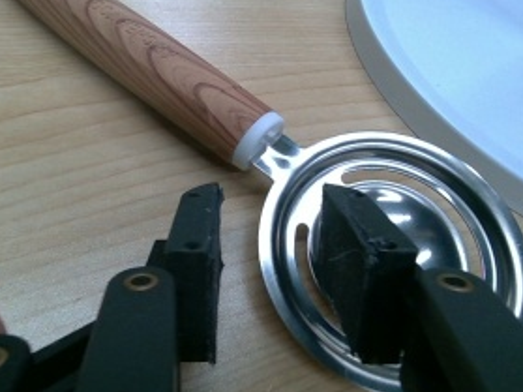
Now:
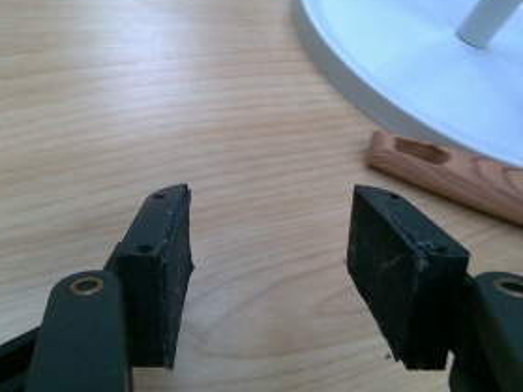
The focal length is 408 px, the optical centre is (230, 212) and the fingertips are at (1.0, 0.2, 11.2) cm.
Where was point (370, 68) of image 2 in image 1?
[446, 98]
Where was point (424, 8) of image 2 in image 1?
[508, 10]
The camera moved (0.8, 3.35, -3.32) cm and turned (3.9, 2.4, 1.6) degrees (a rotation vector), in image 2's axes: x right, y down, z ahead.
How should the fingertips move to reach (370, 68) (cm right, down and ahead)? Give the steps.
In image 1: (446, 98)
Lens distortion: small
With the camera's turn undone = (446, 98) rotated by (-3.9, -2.4, -1.6) degrees = (418, 124)
Shift in y = 124 - 68 = 56 px
Pixels from centre = 124 - 212 = -88 px
Depth = (focal length * move down - pixels from centre * move ahead) / shift = (408 * 3.35 - (-88) * (-3.32)) / 56 = (1366.8 - 292.16) / 56 = 1074.64 / 56 = 19.2 cm
Right of the camera = (x - centre x) * depth / focal length = (370 - 230) * 19.2 / 408 = 6.6 cm
Down from the camera = (y - centre y) * depth / focal length = (68 - 212) * 19.2 / 408 = -6.8 cm
From the fingertips = (right, down, depth) - fingertips = (6.6, -6.8, 19.2) - (1.0, 0.2, 11.2) = (5.6, -7.0, 8.0) cm
Between the fingers? no
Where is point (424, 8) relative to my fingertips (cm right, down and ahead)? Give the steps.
In image 1: (508, 10)
Lens distortion: small
With the camera's turn undone = (508, 10) rotated by (-3.9, -2.4, -1.6) degrees = (471, 41)
Shift in x = 471 - 424 = 47 px
Pixels from centre = 471 - 230 = 241 px
Depth = (focal length * move right - pixels from centre * move ahead) / shift = (408 * 0.8 - 241 * (-3.32)) / 47 = (326.4 - (-800.12)) / 47 = 1126.52 / 47 = 24.0 cm
Right of the camera = (x - centre x) * depth / focal length = (424 - 230) * 24.0 / 408 = 11.4 cm
Down from the camera = (y - centre y) * depth / focal length = (8 - 212) * 24.0 / 408 = -12.0 cm
From the fingertips = (right, down, depth) - fingertips = (11.4, -12.0, 24.0) - (1.0, 0.2, 11.2) = (10.4, -12.2, 12.8) cm
Between the fingers? no
